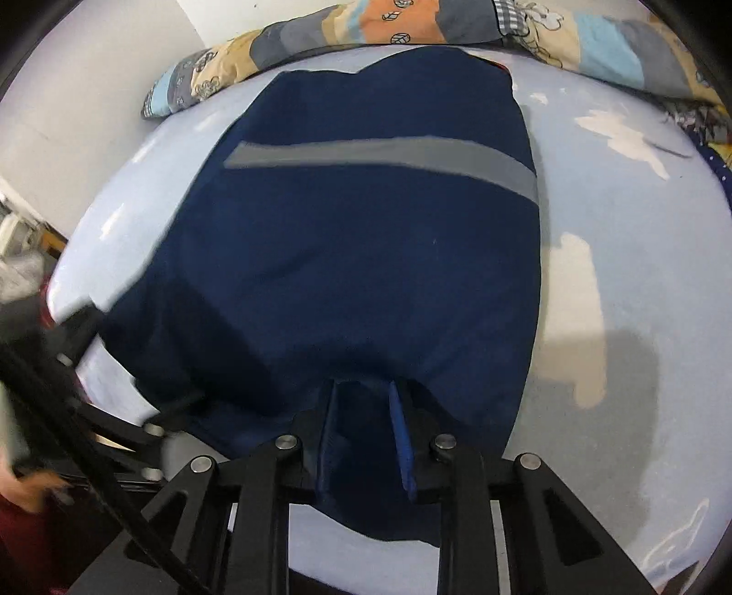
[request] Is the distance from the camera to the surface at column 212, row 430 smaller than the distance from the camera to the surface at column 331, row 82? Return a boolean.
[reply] True
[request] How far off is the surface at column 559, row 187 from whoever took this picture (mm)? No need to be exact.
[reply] Around 175 mm
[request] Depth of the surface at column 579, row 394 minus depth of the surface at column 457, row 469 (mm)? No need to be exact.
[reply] Around 63 mm
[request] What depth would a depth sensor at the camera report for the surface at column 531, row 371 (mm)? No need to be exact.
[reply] Around 140 mm
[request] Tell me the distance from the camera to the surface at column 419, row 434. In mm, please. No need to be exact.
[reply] Around 82 mm
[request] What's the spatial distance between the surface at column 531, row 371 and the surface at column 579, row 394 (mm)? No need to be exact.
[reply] Around 36 mm
